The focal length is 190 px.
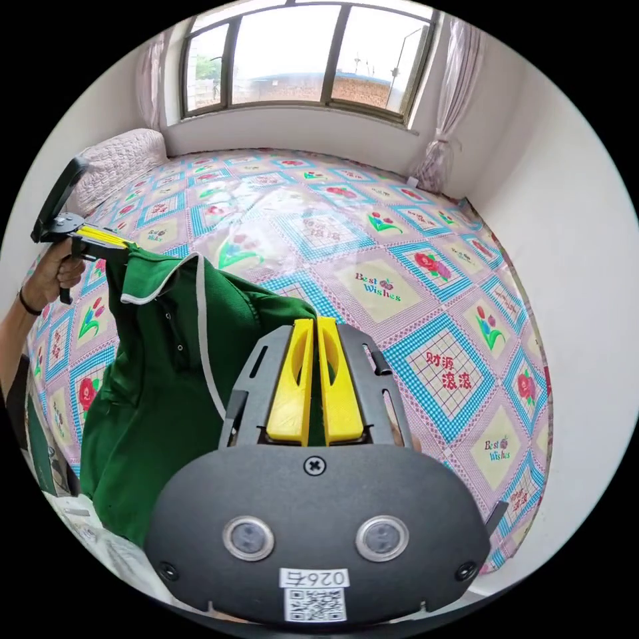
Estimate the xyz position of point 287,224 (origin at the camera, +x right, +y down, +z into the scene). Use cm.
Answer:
(-11.8, -34.1, 59.1)

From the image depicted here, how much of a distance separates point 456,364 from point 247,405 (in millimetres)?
504

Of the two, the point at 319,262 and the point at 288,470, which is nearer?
the point at 288,470

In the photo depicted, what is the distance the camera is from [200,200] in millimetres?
651

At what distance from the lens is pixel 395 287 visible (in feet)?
1.647

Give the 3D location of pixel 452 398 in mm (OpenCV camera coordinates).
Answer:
(303, 173, 352)

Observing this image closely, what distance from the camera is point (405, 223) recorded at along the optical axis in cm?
71.7

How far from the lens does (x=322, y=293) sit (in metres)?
0.458

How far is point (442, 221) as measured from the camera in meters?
0.826

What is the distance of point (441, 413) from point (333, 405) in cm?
40.2

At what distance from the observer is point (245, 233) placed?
1.793 ft

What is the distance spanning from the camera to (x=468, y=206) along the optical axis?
105.5cm

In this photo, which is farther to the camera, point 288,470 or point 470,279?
point 470,279

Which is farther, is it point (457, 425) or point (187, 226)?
point (187, 226)

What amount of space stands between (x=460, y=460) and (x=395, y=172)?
1760 mm

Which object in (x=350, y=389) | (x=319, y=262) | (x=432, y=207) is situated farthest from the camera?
(x=432, y=207)

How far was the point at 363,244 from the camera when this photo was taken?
1.912 ft

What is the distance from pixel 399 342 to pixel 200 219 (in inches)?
31.82

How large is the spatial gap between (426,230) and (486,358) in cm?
61.0

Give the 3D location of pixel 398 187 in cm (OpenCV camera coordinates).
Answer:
(51.1, -90.8, 99.7)

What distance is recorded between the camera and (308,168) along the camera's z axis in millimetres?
953

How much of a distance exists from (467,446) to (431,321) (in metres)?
0.330

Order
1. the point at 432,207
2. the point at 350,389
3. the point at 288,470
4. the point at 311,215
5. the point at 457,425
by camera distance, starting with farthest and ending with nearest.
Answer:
the point at 432,207
the point at 311,215
the point at 457,425
the point at 350,389
the point at 288,470
